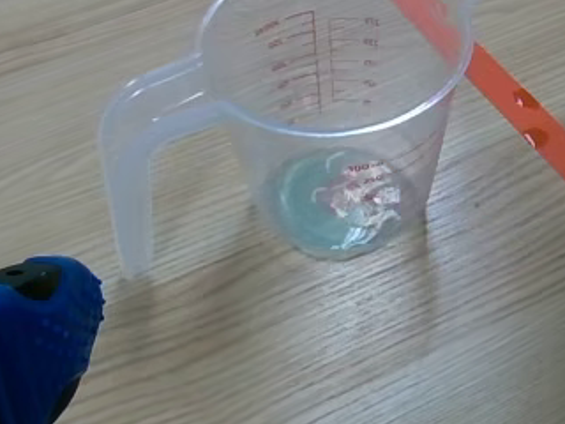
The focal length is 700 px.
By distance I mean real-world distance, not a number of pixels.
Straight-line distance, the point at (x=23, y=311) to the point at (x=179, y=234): 8 in.
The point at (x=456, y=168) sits 12 in from the camera.
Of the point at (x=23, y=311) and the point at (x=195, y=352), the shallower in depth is the point at (x=23, y=311).
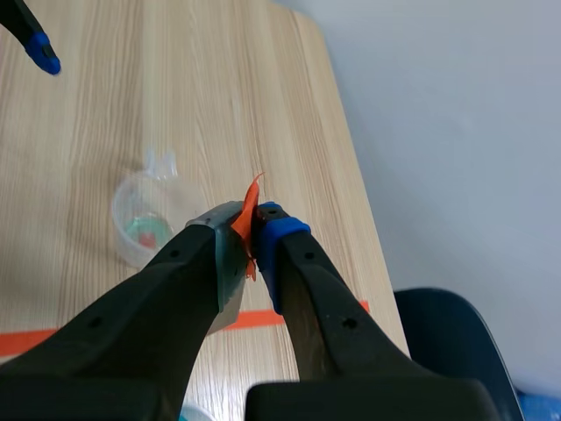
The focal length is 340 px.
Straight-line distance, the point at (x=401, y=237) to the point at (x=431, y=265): 7 in.
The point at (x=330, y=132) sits 26 in from the camera.
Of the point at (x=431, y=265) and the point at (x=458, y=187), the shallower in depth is the point at (x=458, y=187).
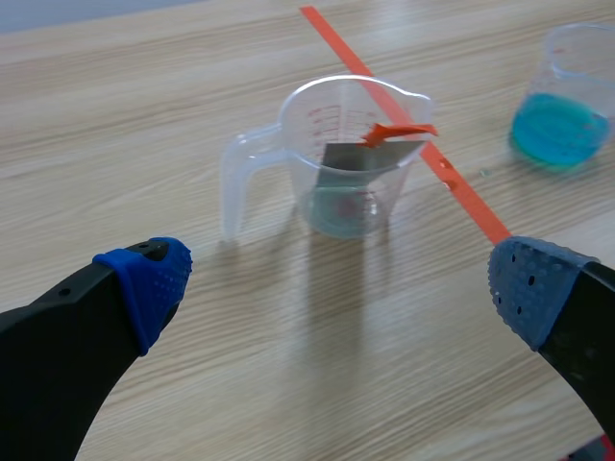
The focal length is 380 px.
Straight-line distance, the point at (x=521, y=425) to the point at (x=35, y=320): 10 in.
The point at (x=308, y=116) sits 11 in from the camera.
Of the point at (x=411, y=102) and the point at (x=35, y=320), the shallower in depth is the point at (x=35, y=320).
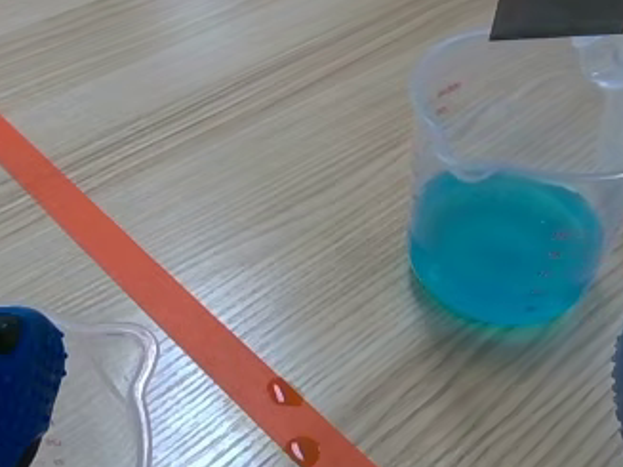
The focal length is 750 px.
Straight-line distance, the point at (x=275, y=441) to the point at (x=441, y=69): 6 in.
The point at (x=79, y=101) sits 16 in from the camera.
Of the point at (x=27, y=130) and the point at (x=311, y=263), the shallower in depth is the point at (x=311, y=263).
